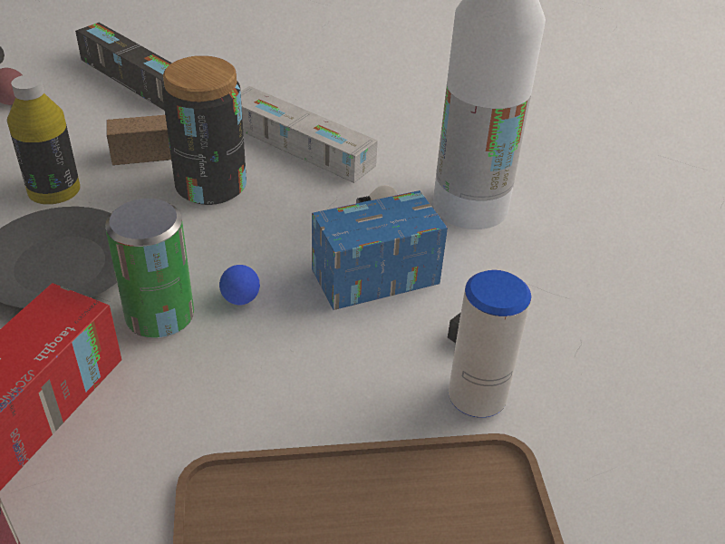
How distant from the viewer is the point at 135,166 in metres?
1.002

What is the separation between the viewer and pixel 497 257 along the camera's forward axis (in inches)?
35.44

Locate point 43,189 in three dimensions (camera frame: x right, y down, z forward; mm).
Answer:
(-354, -91, 926)

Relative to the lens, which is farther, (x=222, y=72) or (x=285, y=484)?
(x=222, y=72)

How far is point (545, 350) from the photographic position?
0.800 metres

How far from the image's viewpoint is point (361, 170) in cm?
99.3

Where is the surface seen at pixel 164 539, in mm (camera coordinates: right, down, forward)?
(-151, 204, 637)

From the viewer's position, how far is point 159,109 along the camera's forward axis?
1101 mm

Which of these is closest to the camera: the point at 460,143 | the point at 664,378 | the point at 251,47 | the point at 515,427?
the point at 515,427

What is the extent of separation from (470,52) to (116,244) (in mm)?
378

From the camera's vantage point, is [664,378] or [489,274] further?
[664,378]

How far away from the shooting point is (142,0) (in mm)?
1347

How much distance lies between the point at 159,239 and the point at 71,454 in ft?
0.632

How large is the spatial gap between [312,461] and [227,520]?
0.277 feet

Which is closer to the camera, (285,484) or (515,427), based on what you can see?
(285,484)

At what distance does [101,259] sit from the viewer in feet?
2.846

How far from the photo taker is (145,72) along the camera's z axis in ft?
3.554

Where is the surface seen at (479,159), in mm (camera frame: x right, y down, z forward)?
(123, -118, 873)

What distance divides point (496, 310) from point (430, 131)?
486 mm

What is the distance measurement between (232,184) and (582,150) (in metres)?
0.450

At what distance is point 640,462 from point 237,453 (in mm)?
339

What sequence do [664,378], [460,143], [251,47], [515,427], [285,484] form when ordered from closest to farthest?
[285,484] < [515,427] < [664,378] < [460,143] < [251,47]

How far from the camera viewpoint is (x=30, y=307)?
71.6 cm
